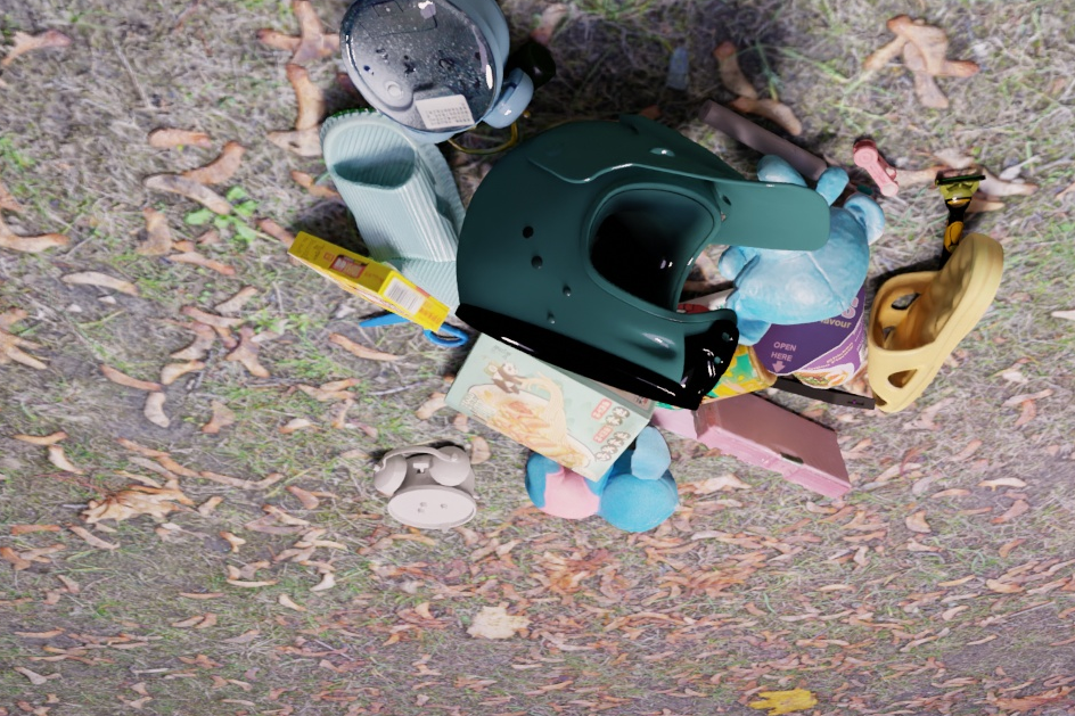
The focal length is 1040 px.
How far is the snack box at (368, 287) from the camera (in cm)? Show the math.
Edges: (292, 243), (447, 316)
Actual size parallel to the image plane: about 15.2 cm
Size in the image = sqrt((447 - 292)^2 + (316 - 243)^2) = 171 px
Distance from the camera = focal length * actual size / size in the image = 1040 * 15.2 / 171 = 92.4 cm
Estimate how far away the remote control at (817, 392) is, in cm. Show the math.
Edges: (774, 381), (875, 407)
Actual size parallel to the image plane: about 11.2 cm
Size in the image = sqrt((875 - 774)^2 + (407 - 381)^2) = 104 px
Distance from the camera = focal length * actual size / size in the image = 1040 * 11.2 / 104 = 112.0 cm
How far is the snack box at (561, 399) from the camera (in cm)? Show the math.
Edges: (457, 373), (631, 443)
Actual size parallel to the image plane: about 20.0 cm
Size in the image = sqrt((631 - 457)^2 + (443 - 373)^2) = 188 px
Distance from the camera = focal length * actual size / size in the image = 1040 * 20.0 / 188 = 110.6 cm
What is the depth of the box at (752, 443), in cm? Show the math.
Edges: (656, 409), (850, 489)
Actual size parallel to the image plane: about 24.6 cm
Size in the image = sqrt((850 - 656)^2 + (489 - 409)^2) = 210 px
Distance from the camera = focal length * actual size / size in the image = 1040 * 24.6 / 210 = 121.8 cm
